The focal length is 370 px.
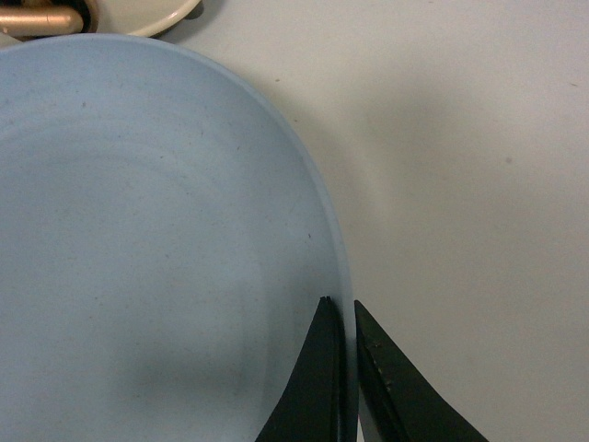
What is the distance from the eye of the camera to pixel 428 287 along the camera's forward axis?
14.8 centimetres

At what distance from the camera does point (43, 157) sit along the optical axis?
0.486 ft

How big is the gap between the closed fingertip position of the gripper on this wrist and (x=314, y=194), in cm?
3.1

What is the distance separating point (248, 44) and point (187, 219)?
0.349 feet

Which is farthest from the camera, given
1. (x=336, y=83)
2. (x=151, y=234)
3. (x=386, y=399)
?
(x=336, y=83)

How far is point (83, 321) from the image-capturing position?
0.123m

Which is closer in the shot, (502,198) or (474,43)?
(502,198)

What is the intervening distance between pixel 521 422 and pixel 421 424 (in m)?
0.103

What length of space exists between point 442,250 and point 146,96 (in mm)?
134

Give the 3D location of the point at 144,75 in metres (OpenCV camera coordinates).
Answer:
(-0.057, -0.057, 0.137)

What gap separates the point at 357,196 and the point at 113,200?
9.9cm

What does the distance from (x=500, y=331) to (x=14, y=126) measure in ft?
0.697

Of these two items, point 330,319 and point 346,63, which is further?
point 346,63

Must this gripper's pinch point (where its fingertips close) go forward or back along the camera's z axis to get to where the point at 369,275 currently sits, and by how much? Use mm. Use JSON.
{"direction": "forward", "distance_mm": 48}

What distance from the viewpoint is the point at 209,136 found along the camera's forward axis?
0.439 feet

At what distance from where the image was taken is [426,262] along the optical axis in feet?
0.496

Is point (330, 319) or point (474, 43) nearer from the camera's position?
point (330, 319)

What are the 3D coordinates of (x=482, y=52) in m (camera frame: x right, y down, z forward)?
(0.094, -0.087, 0.182)

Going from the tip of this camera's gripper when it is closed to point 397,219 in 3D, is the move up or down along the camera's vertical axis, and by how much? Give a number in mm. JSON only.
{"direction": "up", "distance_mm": 25}

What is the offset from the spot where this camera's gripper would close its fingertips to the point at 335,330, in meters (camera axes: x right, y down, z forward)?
(0.002, 0.002, -0.015)

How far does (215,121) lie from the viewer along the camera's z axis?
0.130 metres

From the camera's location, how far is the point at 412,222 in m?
0.157

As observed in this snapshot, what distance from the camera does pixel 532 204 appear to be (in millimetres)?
158

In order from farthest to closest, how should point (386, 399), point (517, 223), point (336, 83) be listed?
point (336, 83)
point (517, 223)
point (386, 399)

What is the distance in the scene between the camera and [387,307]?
145 millimetres

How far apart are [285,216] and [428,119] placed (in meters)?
0.098

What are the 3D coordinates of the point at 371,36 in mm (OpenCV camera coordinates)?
(39, -97, 186)
